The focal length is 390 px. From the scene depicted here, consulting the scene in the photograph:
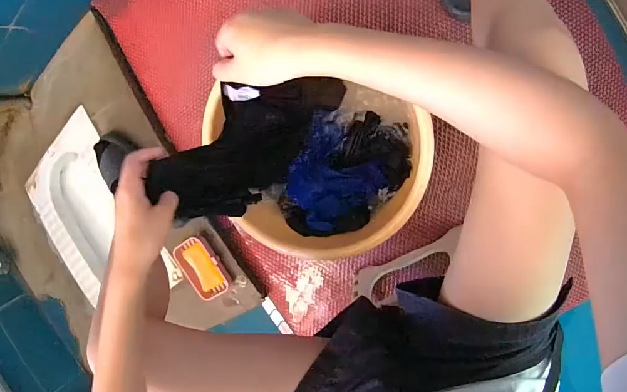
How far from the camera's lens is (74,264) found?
903mm

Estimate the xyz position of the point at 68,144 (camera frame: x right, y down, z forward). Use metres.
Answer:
(-0.634, -0.131, 0.847)

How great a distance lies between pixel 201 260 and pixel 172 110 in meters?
0.33

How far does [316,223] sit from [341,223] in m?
0.04

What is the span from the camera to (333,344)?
46.4 centimetres

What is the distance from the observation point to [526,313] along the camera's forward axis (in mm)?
334

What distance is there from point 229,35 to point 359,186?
38.8 cm

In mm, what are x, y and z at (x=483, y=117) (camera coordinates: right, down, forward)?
(107, -49, 221)

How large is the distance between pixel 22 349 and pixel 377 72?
4.184 ft

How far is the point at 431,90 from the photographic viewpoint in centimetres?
23.6

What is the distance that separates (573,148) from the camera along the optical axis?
0.606 feet

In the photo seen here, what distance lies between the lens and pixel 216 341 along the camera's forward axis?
0.45m

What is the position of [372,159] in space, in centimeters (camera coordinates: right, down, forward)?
(9.5, -6.0, 62.1)

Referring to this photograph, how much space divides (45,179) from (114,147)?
370 millimetres

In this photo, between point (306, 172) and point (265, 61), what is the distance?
371 mm

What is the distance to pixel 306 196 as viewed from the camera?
0.65 meters

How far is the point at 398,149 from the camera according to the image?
0.61 meters

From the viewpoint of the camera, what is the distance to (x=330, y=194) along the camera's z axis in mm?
637
